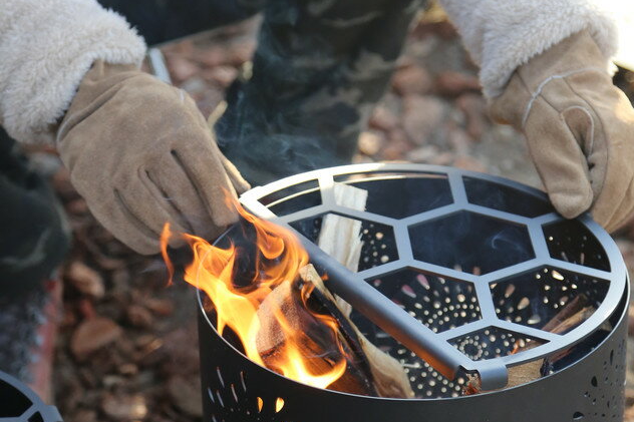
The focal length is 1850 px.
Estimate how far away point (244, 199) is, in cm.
136.2
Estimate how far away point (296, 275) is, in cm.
131.6
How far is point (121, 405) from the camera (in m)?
1.803
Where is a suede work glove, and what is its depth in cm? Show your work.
Pixel: (579, 130)
Edges: (539, 54), (625, 219)
Size in pixels = √((625 − 539)² + (219 − 54)²) = 186 px
Actual size ≈ 14.2 cm
Distance = focal length × actual size / size in pixels = 1850 × 14.2 / 186 = 141.2 cm
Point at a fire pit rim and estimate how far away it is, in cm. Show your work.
Pixel: (456, 182)
Edges: (240, 198), (628, 288)
Size in pixels = √((628 − 240)² + (288 − 198)²) = 398 px
Actual size ≈ 28.9 cm
Distance = focal length × actual size / size in pixels = 1850 × 28.9 / 398 = 134.3 cm
